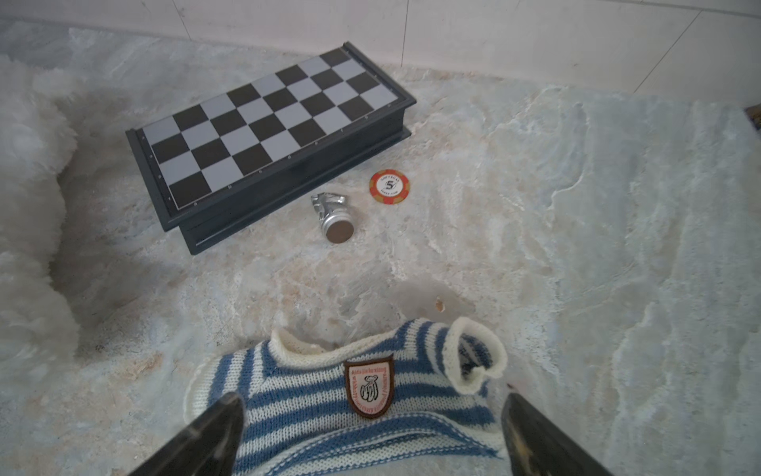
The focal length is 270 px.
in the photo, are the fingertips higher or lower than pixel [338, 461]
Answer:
In the photo, the fingertips appear higher than pixel [338, 461].
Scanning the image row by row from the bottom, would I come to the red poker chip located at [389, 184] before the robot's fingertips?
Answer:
No.
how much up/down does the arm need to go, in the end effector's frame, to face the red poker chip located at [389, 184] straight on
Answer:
I'd say 3 cm up.
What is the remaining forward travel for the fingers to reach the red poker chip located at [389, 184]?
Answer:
It's 21 cm.
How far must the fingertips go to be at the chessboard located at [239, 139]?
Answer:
Distance is 24 cm.
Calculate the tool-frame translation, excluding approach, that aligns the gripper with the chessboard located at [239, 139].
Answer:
You'd move 11 cm left and 7 cm up.
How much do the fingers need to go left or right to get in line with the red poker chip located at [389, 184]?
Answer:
Estimate: 3 cm right.
